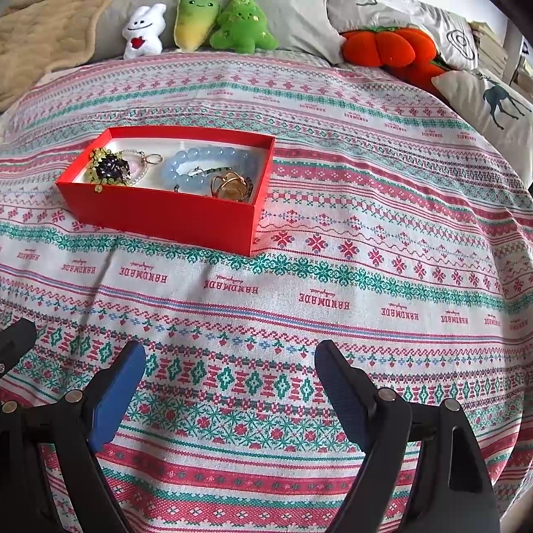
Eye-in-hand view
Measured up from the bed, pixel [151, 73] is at two centimetres.
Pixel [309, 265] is zero centimetres above the bed.
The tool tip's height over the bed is four centimetres.
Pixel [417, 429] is ten centimetres above the bed.
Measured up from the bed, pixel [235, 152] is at three centimetres.
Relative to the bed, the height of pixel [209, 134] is four centimetres.
